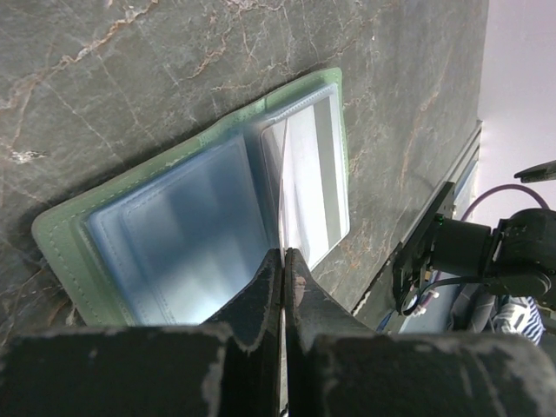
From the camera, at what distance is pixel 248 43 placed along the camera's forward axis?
0.499 ft

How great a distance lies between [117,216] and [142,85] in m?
0.042

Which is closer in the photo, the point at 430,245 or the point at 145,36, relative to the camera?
the point at 145,36

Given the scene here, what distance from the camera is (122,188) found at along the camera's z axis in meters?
0.113

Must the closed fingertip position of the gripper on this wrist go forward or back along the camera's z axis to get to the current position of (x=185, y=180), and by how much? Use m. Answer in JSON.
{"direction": "back", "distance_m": 0.025}

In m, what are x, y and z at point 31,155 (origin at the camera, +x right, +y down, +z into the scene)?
(-0.063, -0.014, 0.098)

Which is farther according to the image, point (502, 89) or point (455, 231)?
point (502, 89)

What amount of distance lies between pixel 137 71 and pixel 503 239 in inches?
15.35

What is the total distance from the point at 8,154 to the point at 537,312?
0.959m

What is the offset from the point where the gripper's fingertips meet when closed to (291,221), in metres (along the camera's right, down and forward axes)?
(0.004, -0.013, 0.029)

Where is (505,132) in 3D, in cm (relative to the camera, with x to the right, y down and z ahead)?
(38.1, -12.7, 61.5)

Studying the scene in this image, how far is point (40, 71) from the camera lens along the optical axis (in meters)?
0.096

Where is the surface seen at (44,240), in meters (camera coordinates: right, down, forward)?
(-0.061, 0.008, 0.099)

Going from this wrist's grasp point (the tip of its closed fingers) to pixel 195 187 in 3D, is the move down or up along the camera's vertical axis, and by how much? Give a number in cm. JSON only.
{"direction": "up", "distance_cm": 2.6}

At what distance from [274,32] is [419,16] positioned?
0.195m

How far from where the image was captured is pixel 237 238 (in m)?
0.148

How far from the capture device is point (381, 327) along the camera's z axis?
36.2 centimetres

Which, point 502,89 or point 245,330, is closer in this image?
point 245,330

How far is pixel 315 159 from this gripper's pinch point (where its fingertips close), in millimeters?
56

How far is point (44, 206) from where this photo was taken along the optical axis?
0.102 m

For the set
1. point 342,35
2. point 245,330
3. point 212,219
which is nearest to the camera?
point 245,330

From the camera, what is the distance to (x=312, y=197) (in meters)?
0.188

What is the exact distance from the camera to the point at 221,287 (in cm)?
14.5

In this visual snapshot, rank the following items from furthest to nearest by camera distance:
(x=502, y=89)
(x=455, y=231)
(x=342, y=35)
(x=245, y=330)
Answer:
(x=502, y=89) > (x=455, y=231) > (x=342, y=35) > (x=245, y=330)

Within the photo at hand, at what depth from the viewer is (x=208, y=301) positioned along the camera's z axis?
14.0cm

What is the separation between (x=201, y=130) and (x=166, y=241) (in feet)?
0.147

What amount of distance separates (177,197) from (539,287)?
0.361m
